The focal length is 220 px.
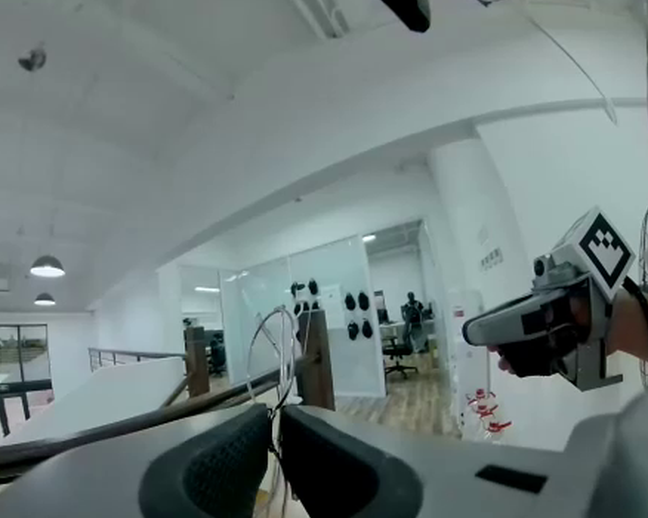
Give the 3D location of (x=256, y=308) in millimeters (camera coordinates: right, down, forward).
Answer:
(-1240, 918, 3947)

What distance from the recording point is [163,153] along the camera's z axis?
2.416m

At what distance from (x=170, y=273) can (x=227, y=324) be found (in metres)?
1.417

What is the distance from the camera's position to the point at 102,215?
104.60 inches

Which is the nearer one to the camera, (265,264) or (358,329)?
(358,329)

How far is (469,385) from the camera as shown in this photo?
1.785 metres

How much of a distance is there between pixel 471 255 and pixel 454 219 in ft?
1.868

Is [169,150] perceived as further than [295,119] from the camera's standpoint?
Yes

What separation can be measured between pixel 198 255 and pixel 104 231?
2.048 meters

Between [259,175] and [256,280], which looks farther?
[256,280]

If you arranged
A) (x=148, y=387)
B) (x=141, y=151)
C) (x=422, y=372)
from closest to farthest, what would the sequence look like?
(x=148, y=387) < (x=141, y=151) < (x=422, y=372)

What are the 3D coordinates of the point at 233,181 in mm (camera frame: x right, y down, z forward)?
(-752, -693, 1798)

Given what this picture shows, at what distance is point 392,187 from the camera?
130.82 inches

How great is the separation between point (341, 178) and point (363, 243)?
6.255 feet

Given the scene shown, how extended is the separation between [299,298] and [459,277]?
7.694ft

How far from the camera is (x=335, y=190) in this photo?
3.648m

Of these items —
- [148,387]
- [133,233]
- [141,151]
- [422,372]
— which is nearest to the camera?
[148,387]

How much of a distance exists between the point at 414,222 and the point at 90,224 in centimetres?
532.8

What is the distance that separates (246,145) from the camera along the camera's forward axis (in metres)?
1.800

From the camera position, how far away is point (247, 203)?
5.534 feet

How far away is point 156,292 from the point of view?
8.630 feet

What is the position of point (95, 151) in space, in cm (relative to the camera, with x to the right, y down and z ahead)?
(-271.0, -152.3, 181.1)

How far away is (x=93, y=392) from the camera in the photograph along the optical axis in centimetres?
93.9
